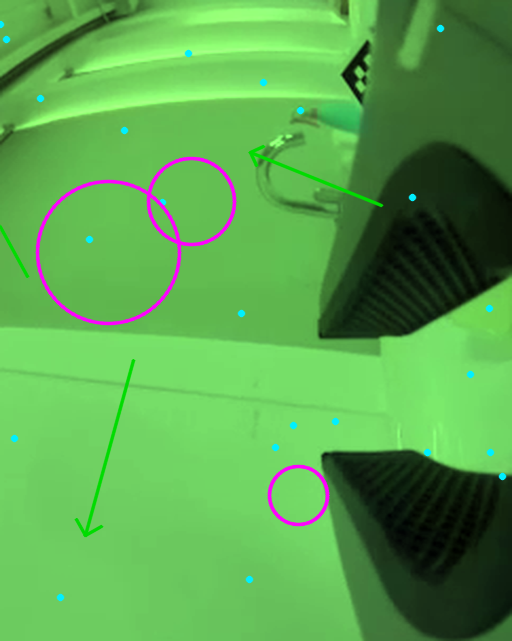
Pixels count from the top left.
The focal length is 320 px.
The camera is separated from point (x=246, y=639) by 27.0 cm.
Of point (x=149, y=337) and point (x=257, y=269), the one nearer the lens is point (x=149, y=337).
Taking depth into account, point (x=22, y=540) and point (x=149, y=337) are 38.7 cm apart.
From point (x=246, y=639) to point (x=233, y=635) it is 1.7 cm.
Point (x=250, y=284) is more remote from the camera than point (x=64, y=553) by 46.6 cm.
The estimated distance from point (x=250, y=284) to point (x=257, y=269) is 5.0 cm.
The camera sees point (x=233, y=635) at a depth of 27.2 cm.
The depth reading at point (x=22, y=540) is 30.7 cm.
